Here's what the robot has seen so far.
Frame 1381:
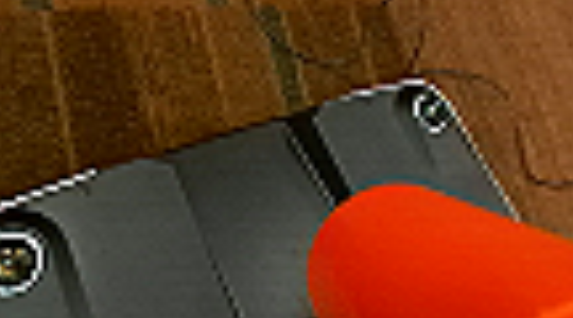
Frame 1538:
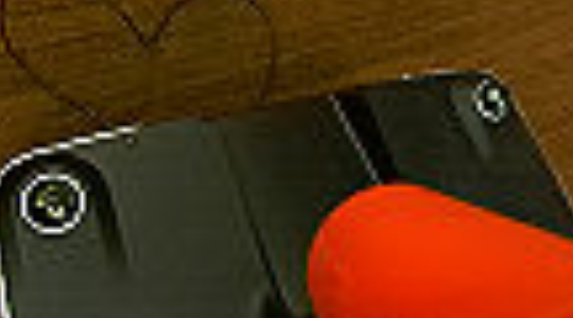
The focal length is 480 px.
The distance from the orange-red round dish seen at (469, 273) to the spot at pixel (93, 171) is 40 cm.
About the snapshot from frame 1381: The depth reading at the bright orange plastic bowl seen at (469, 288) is 12 cm.
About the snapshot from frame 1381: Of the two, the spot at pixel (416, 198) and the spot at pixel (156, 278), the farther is the spot at pixel (156, 278).
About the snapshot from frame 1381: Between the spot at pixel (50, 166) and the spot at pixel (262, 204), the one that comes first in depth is the spot at pixel (262, 204).
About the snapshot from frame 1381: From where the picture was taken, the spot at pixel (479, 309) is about 11 cm away.
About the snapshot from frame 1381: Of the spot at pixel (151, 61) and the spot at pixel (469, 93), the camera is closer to the spot at pixel (151, 61).
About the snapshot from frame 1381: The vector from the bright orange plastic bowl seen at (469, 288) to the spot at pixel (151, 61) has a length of 78 cm.
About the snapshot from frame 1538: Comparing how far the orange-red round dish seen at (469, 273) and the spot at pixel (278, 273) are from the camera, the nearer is the orange-red round dish seen at (469, 273).
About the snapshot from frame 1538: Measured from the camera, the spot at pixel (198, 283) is 45 cm away.
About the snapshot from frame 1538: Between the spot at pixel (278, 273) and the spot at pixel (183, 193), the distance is 13 cm.
